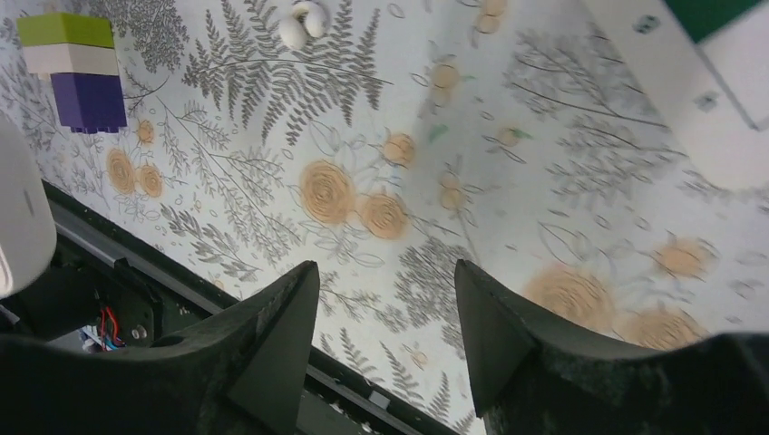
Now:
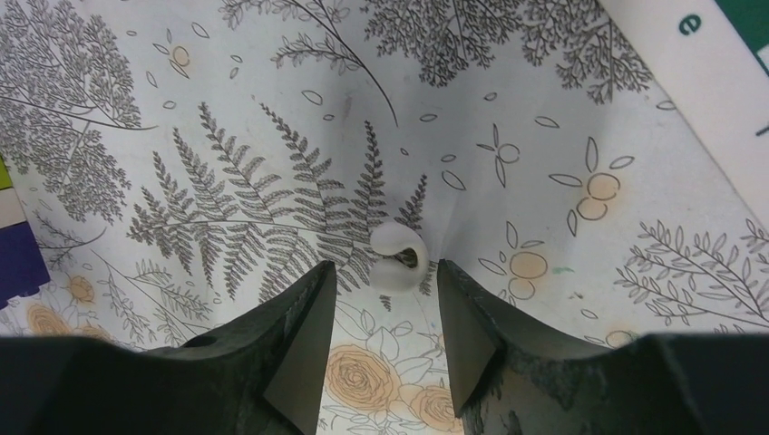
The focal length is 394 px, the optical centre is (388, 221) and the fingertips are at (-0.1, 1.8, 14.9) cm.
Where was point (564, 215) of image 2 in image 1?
[469, 31]
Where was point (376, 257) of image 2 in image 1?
[344, 80]
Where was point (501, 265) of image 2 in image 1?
[426, 78]
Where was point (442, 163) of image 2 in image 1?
out of view
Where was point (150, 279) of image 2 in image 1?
[192, 117]
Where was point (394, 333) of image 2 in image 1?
[352, 146]
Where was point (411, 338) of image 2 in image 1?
[364, 150]
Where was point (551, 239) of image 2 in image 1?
[460, 53]
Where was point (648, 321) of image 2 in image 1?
[528, 117]
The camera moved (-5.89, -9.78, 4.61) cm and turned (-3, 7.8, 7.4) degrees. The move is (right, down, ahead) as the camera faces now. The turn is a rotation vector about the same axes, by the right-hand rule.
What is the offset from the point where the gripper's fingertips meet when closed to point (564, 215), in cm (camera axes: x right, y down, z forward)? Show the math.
Match in image 1: (469, 31)
Lens distortion: small
Corrected for the turn = (469, 31) rotated by (3, -7.8, -7.4) degrees = (389, 2)
Shift in y = 2 − 215 = -213 px
Pixels from centre = 2 − 221 = -219 px
Depth = (focal length × move down − pixels from centre × move ahead) ÷ shift = (394 × (-9.78) − (-219) × 4.61) ÷ (-213) = (-3853.32 − (-1009.59)) ÷ (-213) = -2843.73 ÷ (-213) = 13.4 cm
Right of the camera = (x − centre x) × depth ÷ focal length = (564 − 388) × 13.4 ÷ 394 = 6.0 cm
Down from the camera = (y − centre y) × depth ÷ focal length = (215 − 221) × 13.4 ÷ 394 = -0.2 cm
Offset = (right, down, depth) − fingertips = (6.0, -0.2, 13.4) − (-0.1, 1.8, 14.9) = (6.1, -2.0, -1.5) cm
Would the fingertips close on that exact spot? no
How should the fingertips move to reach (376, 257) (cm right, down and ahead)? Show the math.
Match in image 1: (344, 80)
Lens distortion: small
Corrected for the turn = (344, 80) rotated by (3, -7.8, -7.4) degrees = (267, 63)
Shift in y = 63 − 257 = -194 px
Pixels from centre = 63 − 221 = -158 px
Depth = (focal length × move down − pixels from centre × move ahead) ÷ shift = (394 × (-9.78) − (-158) × 4.61) ÷ (-194) = (-3853.32 − (-728.38)) ÷ (-194) = -3124.94 ÷ (-194) = 16.1 cm
Right of the camera = (x − centre x) × depth ÷ focal length = (376 − 388) × 16.1 ÷ 394 = -0.5 cm
Down from the camera = (y − centre y) × depth ÷ focal length = (257 − 221) × 16.1 ÷ 394 = 1.5 cm
Offset = (right, down, depth) − fingertips = (-0.5, 1.5, 16.1) − (-0.1, 1.8, 14.9) = (-0.4, -0.3, 1.2) cm
Would the fingertips close on that exact spot? maybe
